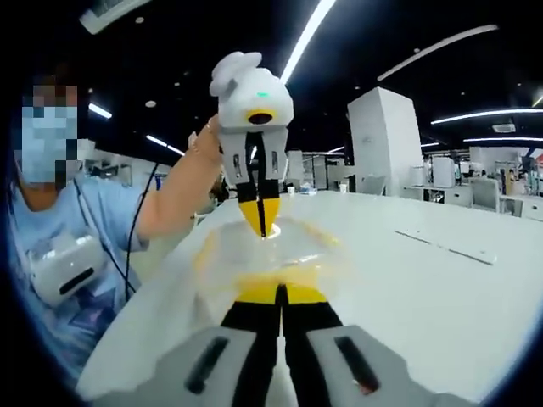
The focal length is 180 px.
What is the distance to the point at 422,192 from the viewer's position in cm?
269.2

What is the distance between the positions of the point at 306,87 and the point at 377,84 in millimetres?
1429

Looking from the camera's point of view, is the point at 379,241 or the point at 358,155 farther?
the point at 358,155

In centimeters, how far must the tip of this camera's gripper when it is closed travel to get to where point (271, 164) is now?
13.1

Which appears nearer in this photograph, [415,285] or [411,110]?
[415,285]

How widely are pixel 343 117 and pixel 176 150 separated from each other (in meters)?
5.314

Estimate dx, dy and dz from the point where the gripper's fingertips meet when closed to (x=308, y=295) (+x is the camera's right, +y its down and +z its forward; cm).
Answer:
(0.4, -0.4, -3.5)

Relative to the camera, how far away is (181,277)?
0.840 ft

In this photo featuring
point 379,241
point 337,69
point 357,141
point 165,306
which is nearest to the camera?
point 165,306

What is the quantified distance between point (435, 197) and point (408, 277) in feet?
14.074

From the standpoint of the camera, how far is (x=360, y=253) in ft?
1.032

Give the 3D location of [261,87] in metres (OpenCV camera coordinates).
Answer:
(-0.019, -0.113, 0.142)

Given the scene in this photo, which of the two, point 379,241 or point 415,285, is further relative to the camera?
point 379,241

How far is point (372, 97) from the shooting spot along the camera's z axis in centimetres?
254.6

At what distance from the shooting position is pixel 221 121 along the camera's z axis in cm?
16.3

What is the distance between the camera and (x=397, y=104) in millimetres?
2445

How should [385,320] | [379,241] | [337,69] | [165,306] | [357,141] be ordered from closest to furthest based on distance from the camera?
1. [385,320]
2. [165,306]
3. [379,241]
4. [337,69]
5. [357,141]

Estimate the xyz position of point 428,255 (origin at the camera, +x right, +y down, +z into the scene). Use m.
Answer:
(0.273, 0.093, 0.241)

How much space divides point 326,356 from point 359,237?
15.68 inches

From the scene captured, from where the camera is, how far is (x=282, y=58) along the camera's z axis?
2119 millimetres

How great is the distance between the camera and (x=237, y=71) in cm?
13.8

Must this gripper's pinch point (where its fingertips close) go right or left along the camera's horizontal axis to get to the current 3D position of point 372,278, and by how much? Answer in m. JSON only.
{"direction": "right", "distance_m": 0.121}

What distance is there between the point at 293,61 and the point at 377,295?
278.6cm

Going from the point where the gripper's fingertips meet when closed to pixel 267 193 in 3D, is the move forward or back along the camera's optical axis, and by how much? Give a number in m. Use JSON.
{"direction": "forward", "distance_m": 0.078}

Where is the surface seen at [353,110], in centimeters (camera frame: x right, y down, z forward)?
(154.2, -206.0, 323.8)

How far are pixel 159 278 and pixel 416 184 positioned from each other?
2994mm

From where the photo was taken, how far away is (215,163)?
0.903ft
